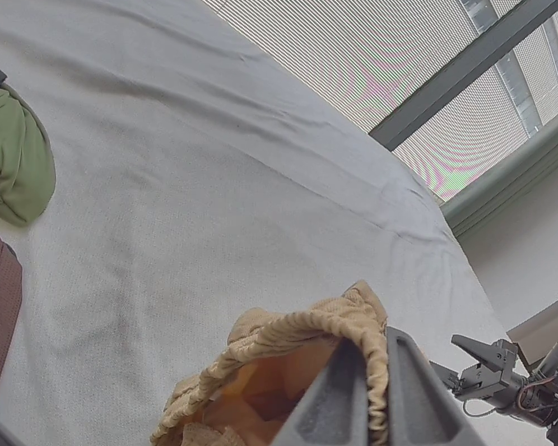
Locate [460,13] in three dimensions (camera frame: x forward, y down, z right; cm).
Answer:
(94.4, -98.0, 78.7)

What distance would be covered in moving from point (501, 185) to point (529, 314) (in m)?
0.89

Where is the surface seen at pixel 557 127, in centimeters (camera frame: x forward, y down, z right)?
(115.1, -54.8, 164.8)

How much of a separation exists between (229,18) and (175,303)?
1118mm

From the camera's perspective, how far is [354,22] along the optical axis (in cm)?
102.0

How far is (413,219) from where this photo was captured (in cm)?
95.6

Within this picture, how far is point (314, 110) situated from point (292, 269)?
0.68 meters

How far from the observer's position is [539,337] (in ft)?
5.40

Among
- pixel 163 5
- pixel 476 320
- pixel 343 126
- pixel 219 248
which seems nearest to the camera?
pixel 219 248

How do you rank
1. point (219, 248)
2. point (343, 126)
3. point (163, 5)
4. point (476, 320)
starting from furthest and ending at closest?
point (343, 126) → point (476, 320) → point (163, 5) → point (219, 248)

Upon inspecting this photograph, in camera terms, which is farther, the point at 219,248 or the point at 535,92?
the point at 535,92

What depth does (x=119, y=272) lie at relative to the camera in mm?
285

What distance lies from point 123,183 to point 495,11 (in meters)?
1.65

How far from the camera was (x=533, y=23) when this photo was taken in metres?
0.81

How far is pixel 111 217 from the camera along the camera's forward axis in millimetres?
309

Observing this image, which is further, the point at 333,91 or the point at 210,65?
the point at 333,91

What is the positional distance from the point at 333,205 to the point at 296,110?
0.36 meters

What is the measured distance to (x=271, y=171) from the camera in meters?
0.55

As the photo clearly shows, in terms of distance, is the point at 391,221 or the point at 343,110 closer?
the point at 391,221

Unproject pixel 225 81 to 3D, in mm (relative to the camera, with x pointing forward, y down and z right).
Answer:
(630, -314, -135)

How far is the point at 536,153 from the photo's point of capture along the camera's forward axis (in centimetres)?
129.2

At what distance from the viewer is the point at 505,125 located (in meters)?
1.30

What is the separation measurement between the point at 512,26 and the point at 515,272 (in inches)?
61.33
